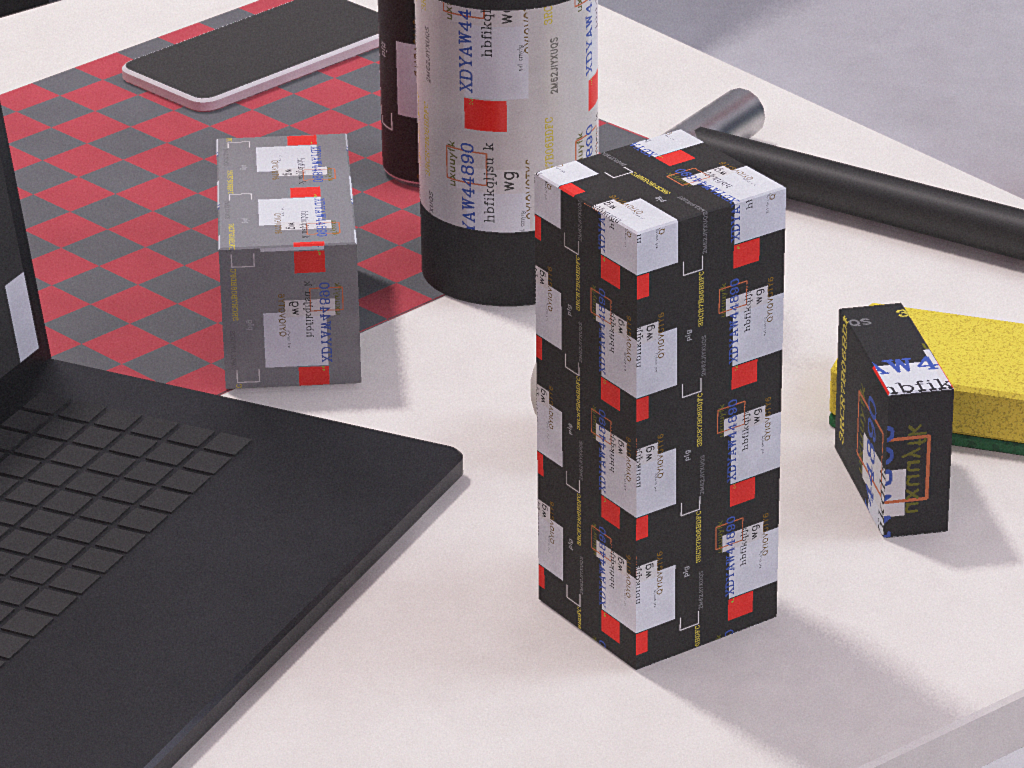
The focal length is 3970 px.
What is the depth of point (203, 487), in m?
1.75
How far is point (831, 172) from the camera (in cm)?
201.2
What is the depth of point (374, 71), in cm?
219.4
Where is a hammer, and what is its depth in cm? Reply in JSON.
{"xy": [855, 183], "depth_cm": 200.4}
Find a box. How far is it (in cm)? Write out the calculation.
Location: (659, 394)
Opposite edges: (659, 136), (664, 659)
Apparent size = sqrt((664 - 659)^2 + (659 - 136)^2) = 523 px
True size: about 21.6 cm
Distance = focal length * true size / apparent size = 3970 * 21.6 / 523 = 164.0 cm
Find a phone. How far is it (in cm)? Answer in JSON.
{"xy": [256, 53], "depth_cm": 219.7}
